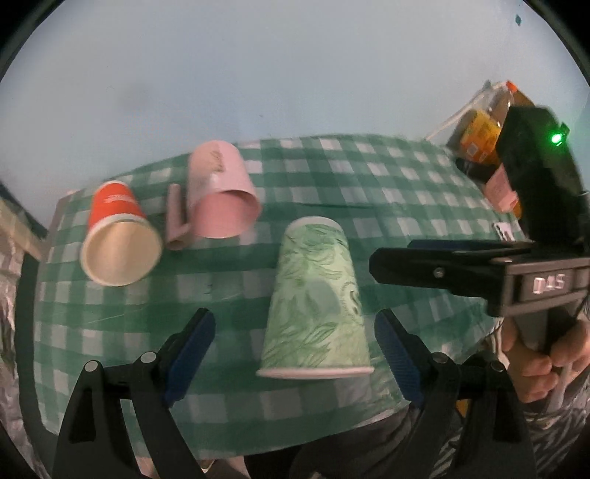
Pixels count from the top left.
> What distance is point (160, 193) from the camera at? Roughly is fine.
27 centimeters.
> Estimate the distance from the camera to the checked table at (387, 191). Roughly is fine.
32 centimeters.
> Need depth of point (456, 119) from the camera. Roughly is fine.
37 centimeters.
